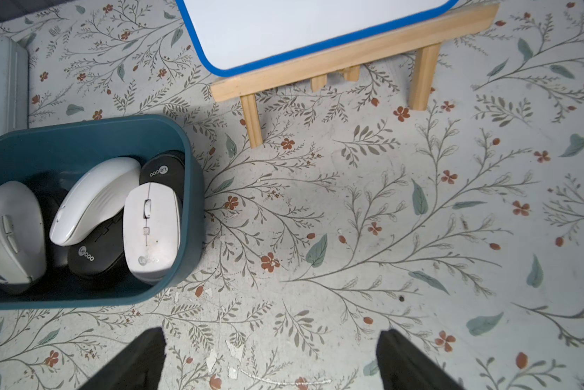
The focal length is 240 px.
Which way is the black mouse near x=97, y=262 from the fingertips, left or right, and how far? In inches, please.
Left 6.8 in.
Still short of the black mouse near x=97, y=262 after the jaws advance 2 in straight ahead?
Yes.
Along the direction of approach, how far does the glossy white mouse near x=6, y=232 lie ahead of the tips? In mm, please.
About 118 mm.
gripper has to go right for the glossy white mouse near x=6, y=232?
No.
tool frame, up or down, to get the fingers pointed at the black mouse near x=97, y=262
Down.
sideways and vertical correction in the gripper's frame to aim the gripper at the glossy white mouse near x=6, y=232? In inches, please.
Left 9.7 in, then down 1.1 in.
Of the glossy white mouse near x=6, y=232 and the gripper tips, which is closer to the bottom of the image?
The gripper tips.
